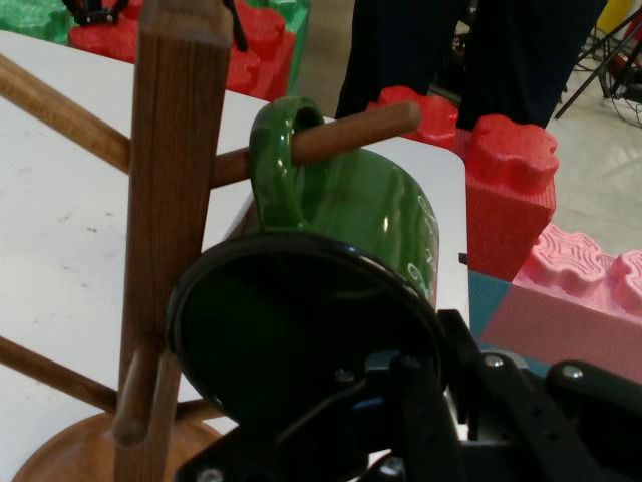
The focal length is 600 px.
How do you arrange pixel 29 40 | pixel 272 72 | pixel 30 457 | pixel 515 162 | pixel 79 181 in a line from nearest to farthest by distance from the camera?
pixel 30 457
pixel 79 181
pixel 29 40
pixel 515 162
pixel 272 72

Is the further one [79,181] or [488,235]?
[488,235]

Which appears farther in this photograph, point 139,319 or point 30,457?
point 30,457

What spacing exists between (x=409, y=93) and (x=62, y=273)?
22.87 inches

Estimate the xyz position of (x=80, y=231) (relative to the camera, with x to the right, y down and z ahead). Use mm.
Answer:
(-204, -8, 519)

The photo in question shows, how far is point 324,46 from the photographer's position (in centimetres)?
214.4

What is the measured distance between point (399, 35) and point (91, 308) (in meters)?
0.77

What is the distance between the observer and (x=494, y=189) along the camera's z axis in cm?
82.2

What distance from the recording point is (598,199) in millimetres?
1843

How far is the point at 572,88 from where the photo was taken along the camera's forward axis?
2.37 meters

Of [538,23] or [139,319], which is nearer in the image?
[139,319]

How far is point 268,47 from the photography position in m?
0.96

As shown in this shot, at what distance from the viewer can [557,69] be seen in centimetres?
105.4

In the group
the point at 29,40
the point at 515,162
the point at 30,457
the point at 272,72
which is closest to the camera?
the point at 30,457

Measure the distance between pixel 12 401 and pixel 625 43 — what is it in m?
2.75

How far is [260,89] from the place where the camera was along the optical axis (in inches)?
35.61

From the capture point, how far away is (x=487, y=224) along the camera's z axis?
2.833 ft

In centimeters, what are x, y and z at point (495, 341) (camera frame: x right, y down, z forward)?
(30.2, 17.7, 106.2)

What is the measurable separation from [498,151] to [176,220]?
0.72 metres

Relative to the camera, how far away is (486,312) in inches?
39.77

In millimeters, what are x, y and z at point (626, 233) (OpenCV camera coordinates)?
(870, -20, 1749)

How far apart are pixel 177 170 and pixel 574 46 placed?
41.24 inches

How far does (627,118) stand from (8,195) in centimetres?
227.8
